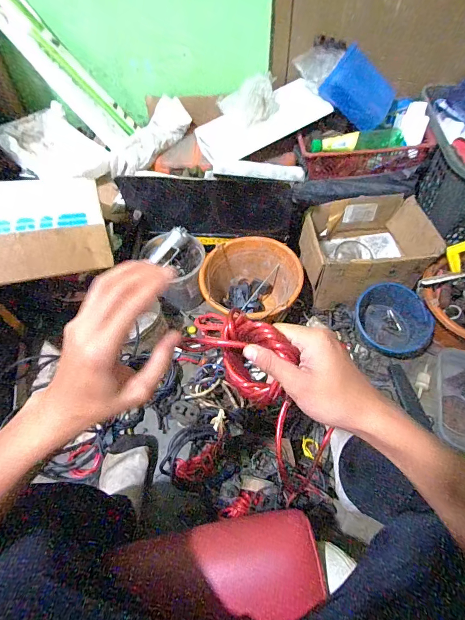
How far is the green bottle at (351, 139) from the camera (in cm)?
84.7
